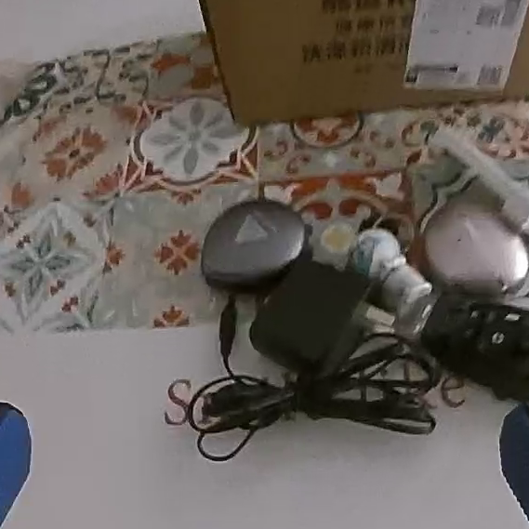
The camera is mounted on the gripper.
Horizontal position check: is the black remote-like block at pixel (500, 335) right or left of the dark round puck at pixel (254, 242) in the image?
1: right 2: left
Answer: 1
Is the dark round puck at pixel (254, 242) too wide to fit between gripper fingers that open to 0.1 metres?
1: Yes 2: No
Answer: 2
Relative to the dark round puck at pixel (254, 242), which way is the pink oval case at pixel (477, 246) in the photo: right or left?
1: right 2: left
Answer: 1
If someone slid the black remote-like block at pixel (500, 335) over to the pink oval case at pixel (477, 246), would it travel up or down in the frame?
1: up 2: down
Answer: 1
